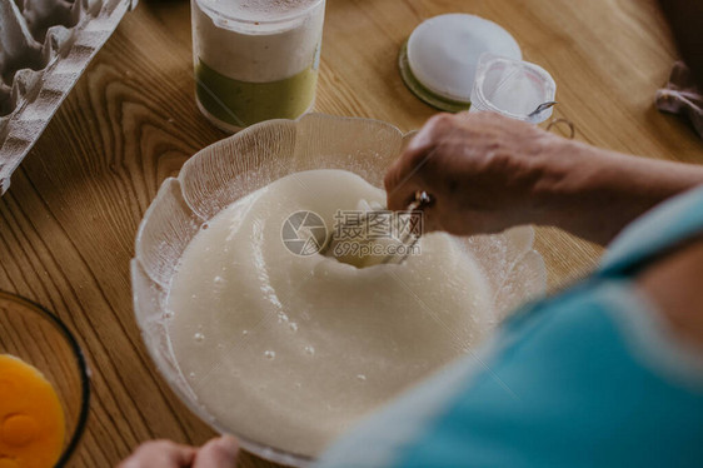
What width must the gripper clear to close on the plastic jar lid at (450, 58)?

around 0.093 meters

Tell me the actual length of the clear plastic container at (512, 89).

around 0.066 meters

